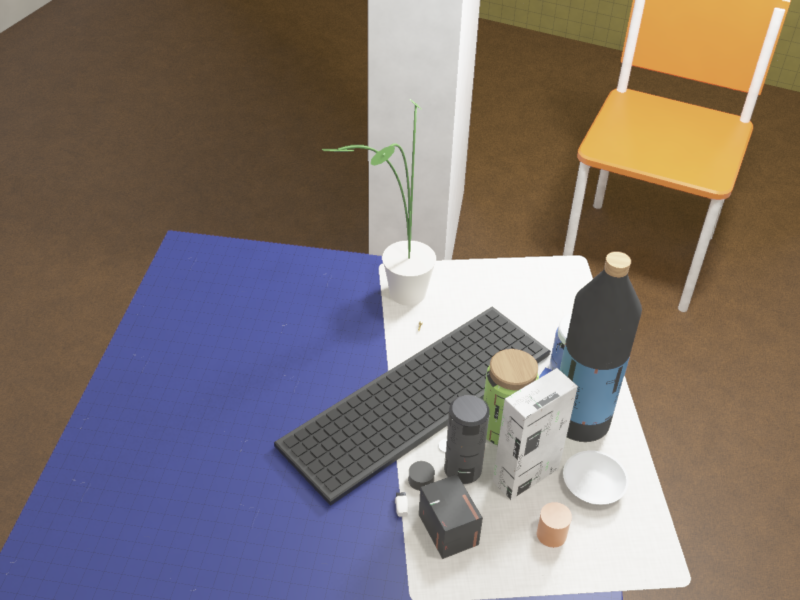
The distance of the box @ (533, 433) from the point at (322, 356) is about 0.40 meters.
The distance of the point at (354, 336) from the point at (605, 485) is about 0.45 meters.
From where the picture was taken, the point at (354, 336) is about 1.52 meters away.
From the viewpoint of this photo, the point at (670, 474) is 2.50 meters away.
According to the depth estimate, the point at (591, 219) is 3.26 meters from the camera.
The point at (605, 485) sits 1.32 meters from the camera.
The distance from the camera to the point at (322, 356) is 1.49 meters.
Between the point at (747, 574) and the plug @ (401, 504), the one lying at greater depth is the point at (747, 574).
